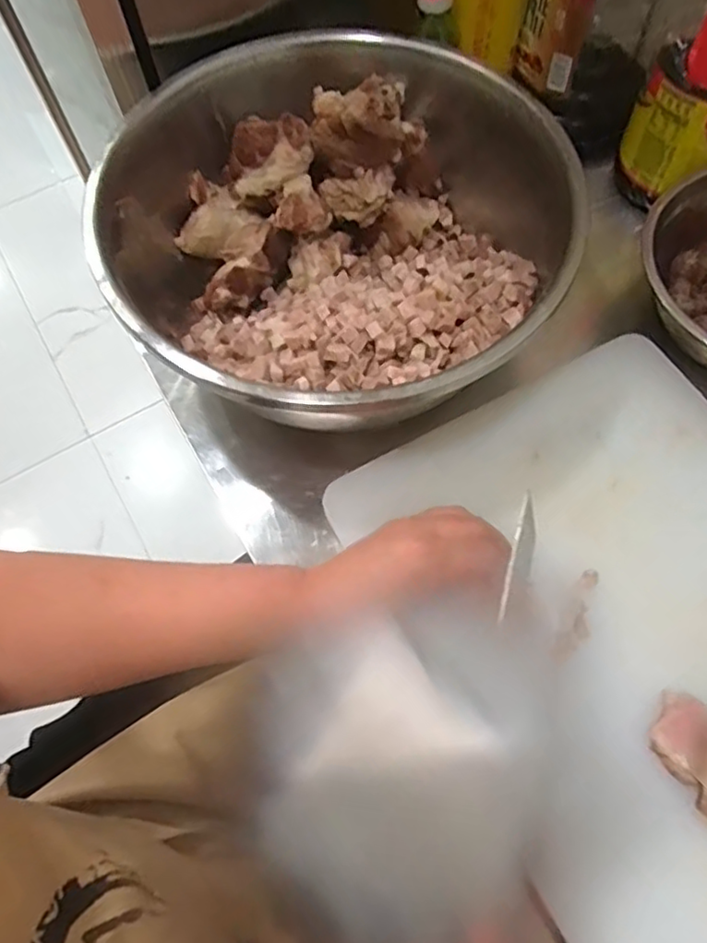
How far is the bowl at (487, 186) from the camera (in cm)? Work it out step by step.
Edge pixels: (84, 230), (588, 230)
Physical size ≈ 40.0 cm
Size in pixels = 588 - 84 = 504 px
Focal length ≈ 650 px
Distance = focal length · physical size / size in pixels = 650 · 40.0 / 504 = 51.6 cm
